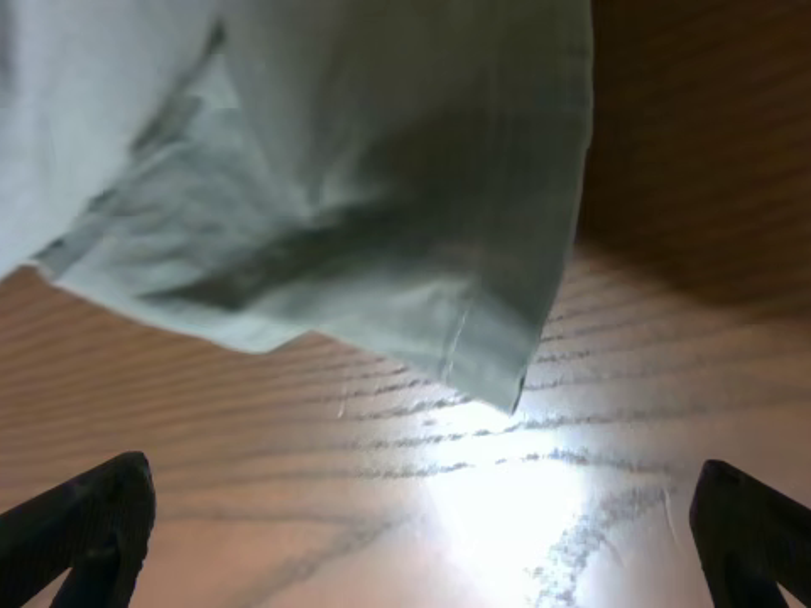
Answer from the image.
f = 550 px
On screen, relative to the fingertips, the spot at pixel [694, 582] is lower.
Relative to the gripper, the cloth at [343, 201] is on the left.
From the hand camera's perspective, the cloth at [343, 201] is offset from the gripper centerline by 3.3 cm up.
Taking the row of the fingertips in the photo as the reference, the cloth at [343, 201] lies above it.
